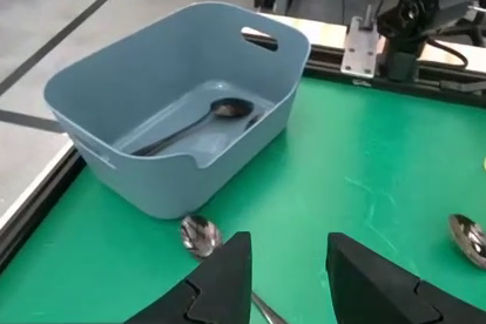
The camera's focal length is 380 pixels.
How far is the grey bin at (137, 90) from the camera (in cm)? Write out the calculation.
Real size ≈ 20.2 cm
Edge pixels: (146, 27), (242, 167)
Apparent size = sqrt((242 - 146)^2 + (167 - 27)^2) = 170 px
Distance = focal length * real size / apparent size = 380 * 20.2 / 170 = 45.2 cm
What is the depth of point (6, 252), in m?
0.374
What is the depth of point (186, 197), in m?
0.379
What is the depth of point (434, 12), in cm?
48.2
